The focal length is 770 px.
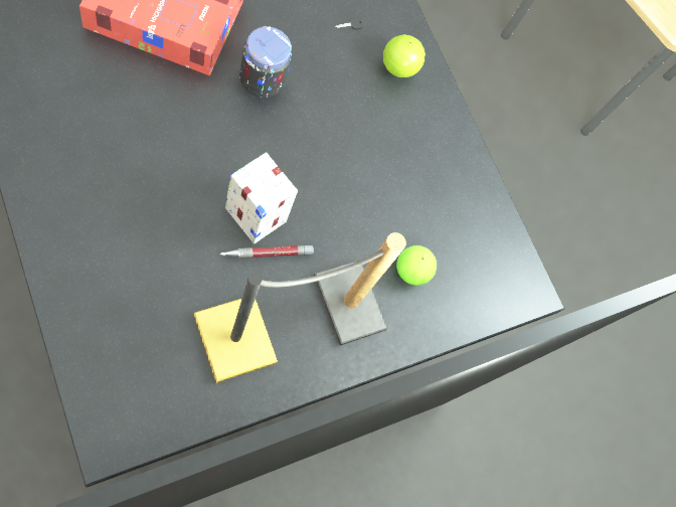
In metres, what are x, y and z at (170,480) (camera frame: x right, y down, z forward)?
(-0.175, 0.238, 0.807)

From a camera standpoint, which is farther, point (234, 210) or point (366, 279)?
point (234, 210)

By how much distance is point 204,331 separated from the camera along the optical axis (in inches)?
44.94

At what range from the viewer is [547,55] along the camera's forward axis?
2.374 m

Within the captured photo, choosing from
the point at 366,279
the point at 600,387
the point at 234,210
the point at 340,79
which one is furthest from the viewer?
the point at 600,387

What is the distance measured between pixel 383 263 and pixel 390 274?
24.7 centimetres

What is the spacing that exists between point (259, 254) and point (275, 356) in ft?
0.537

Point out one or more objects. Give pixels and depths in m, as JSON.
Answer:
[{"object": "jar", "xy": [266, 61], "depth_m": 1.222}, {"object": "box", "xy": [260, 197], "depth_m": 1.114}, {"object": "marker", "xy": [271, 251], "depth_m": 1.206}]

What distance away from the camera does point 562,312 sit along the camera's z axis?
2.087 metres

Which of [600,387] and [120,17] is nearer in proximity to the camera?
[120,17]

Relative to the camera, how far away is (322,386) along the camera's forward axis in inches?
45.85

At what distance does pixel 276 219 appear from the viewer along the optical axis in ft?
3.894

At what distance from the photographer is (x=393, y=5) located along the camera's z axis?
1.434m

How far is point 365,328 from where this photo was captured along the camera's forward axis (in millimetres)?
1194

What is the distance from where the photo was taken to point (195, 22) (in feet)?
4.156

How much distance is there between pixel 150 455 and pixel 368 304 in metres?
0.393

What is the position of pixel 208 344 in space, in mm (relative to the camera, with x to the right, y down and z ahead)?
(-190, 134, 1136)

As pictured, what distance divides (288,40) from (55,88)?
1.257ft
